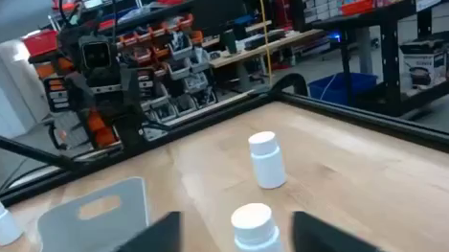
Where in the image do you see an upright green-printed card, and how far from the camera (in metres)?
I don't see an upright green-printed card.
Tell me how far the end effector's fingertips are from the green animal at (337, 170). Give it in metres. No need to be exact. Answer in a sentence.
I can't spot any green animal.
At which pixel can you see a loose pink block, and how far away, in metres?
There isn't a loose pink block in this view.
